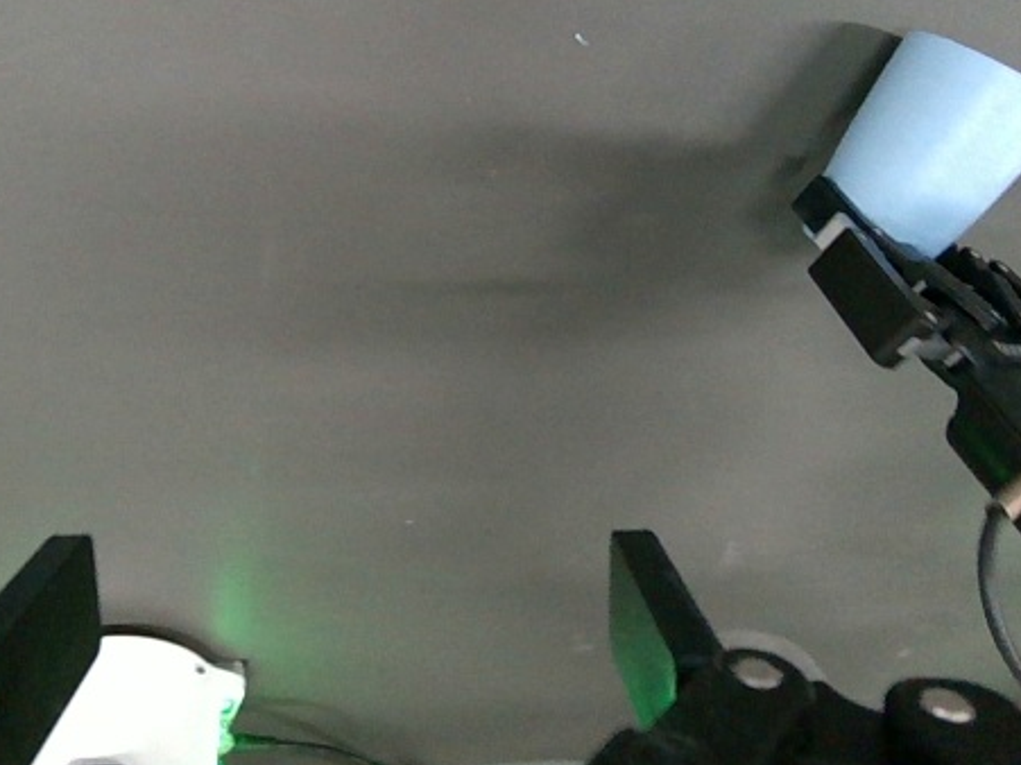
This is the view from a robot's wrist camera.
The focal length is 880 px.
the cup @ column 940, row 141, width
2.9 inches
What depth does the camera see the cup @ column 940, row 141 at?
15.2 inches
